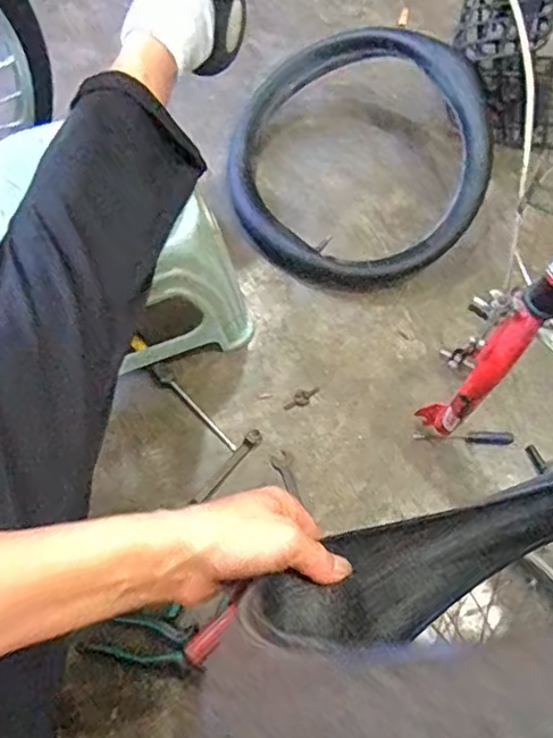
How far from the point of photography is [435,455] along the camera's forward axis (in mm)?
845

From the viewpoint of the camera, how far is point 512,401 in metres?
0.89

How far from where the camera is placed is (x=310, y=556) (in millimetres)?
406

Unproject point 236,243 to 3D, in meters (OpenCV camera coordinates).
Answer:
(-0.057, -0.180, 0.947)

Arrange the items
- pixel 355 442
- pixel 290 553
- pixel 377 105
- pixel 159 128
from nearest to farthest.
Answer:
pixel 290 553
pixel 159 128
pixel 355 442
pixel 377 105

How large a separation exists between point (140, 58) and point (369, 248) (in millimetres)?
424

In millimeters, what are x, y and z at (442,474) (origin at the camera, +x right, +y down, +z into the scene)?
(217, 138, 837)

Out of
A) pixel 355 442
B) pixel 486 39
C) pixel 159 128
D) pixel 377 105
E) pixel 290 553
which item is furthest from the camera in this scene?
pixel 377 105

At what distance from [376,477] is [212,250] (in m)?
0.35

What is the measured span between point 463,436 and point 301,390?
0.23 m

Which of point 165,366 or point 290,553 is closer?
point 290,553

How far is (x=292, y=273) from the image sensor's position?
936 mm

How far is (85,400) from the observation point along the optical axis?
0.56 m

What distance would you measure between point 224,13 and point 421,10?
19.99 inches

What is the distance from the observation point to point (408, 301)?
0.93 meters

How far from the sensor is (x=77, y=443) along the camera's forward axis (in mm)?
543

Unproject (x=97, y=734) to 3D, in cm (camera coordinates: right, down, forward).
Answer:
(-19.9, 40.4, 70.0)

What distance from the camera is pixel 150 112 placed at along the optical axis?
0.69m

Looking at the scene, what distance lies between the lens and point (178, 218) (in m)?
0.70

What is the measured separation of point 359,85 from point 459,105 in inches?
8.54

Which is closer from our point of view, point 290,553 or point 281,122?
point 290,553

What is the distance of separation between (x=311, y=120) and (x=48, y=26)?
48.9 cm

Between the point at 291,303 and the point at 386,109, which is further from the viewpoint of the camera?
the point at 386,109
